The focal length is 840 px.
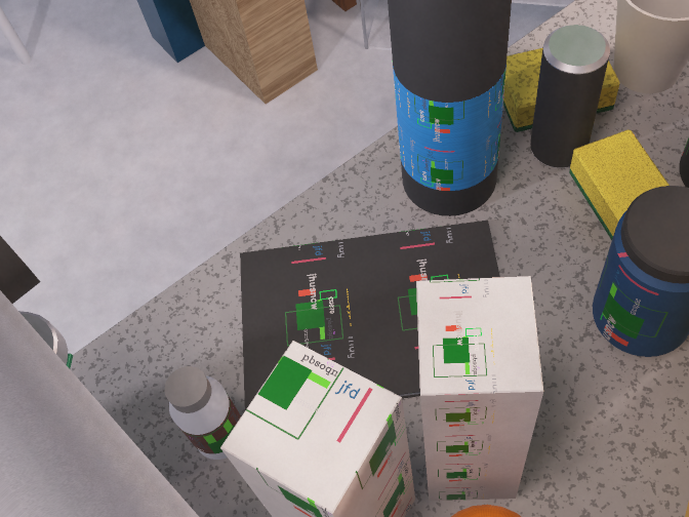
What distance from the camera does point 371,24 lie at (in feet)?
6.775

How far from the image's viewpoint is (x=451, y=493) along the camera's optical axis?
24.22 inches

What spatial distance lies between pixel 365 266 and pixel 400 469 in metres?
0.235

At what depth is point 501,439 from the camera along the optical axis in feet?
1.665

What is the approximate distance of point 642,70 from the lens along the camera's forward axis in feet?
2.549

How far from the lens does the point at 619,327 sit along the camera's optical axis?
2.118 feet

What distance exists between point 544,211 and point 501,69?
0.562ft

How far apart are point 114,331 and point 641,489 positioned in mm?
449

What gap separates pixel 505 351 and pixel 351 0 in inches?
69.45

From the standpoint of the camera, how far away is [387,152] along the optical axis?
0.803 m

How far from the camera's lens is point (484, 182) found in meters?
0.732

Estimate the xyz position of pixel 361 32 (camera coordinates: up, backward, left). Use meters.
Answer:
(0.551, -2.055, -0.042)

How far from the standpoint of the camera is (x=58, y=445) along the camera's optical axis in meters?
0.239

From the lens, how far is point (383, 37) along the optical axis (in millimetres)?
2030

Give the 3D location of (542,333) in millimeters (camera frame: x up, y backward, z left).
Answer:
(-62, -692, -164)

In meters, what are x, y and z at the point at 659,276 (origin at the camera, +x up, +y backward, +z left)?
(-0.012, -0.567, -0.215)
